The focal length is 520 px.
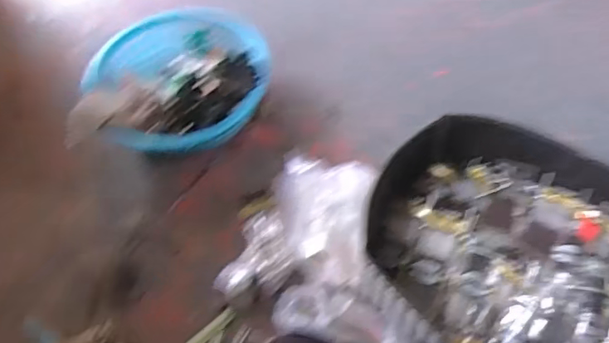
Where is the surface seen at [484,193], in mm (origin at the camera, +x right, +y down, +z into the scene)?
(301, 36, 833)

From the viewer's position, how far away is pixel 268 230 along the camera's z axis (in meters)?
0.91

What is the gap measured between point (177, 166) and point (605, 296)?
74.2 cm

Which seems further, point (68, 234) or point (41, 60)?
point (41, 60)

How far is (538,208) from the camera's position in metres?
0.80

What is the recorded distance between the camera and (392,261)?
776 mm

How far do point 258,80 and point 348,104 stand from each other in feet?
0.65

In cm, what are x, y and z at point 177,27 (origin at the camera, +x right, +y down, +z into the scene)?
(-25.0, -29.1, 111.1)

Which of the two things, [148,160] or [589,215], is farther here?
[148,160]

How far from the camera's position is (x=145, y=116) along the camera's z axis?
96.5 centimetres

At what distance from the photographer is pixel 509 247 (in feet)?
2.46

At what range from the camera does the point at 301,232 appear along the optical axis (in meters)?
0.89

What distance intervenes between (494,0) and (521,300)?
0.81 meters

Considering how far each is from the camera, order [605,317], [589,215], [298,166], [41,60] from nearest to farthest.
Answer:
1. [605,317]
2. [589,215]
3. [298,166]
4. [41,60]

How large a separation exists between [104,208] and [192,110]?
237mm

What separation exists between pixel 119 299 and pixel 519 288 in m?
0.64

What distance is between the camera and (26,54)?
1.28 m

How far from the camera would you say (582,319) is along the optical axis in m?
0.68

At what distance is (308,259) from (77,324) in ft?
1.23

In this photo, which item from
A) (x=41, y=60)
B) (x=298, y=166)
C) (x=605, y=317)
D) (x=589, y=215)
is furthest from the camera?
(x=41, y=60)

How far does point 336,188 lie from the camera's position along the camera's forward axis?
914 millimetres

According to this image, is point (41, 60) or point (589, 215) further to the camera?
point (41, 60)

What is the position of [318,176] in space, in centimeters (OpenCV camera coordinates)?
(2.7, 0.9, 91.6)
